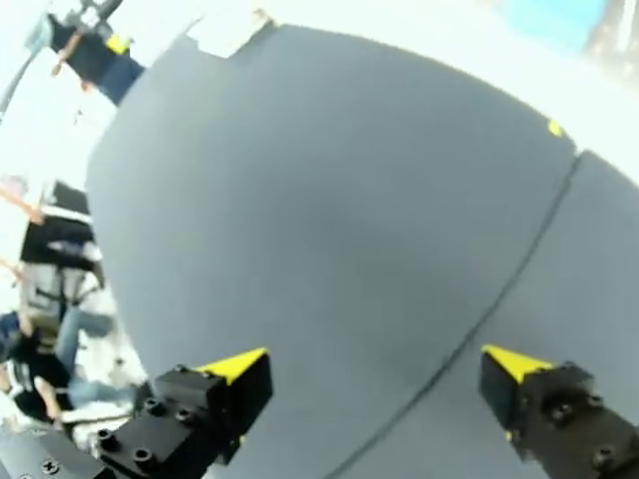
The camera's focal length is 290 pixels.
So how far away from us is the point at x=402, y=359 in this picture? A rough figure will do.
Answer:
27 cm
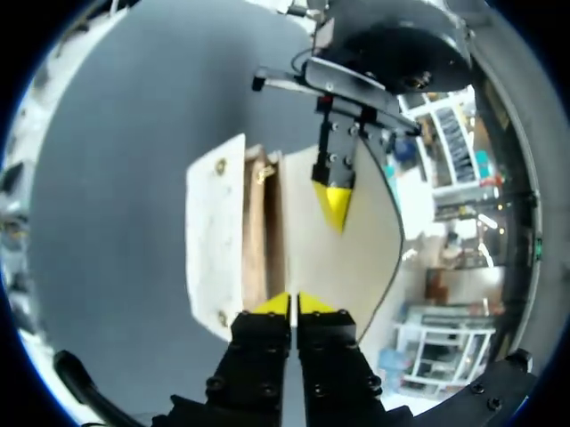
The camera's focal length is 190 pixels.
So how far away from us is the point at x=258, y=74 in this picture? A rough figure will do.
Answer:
9 cm
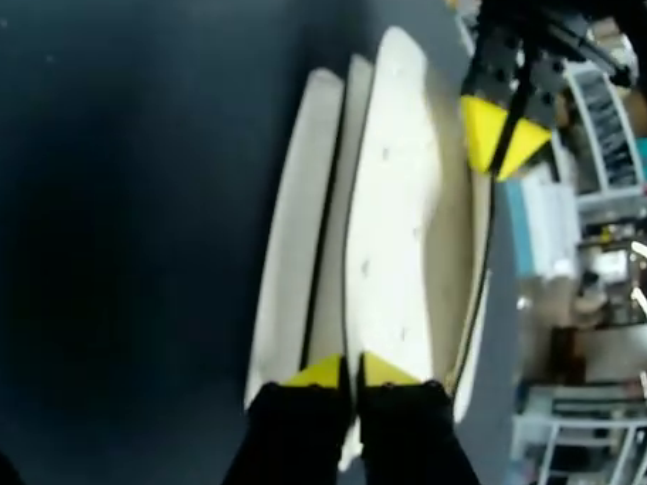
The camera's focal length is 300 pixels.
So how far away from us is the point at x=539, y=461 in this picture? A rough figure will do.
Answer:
208 cm
